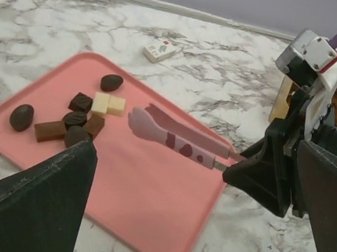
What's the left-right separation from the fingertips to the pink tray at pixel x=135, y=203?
left by 0.090 m
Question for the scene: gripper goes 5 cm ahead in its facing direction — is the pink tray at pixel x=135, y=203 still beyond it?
yes
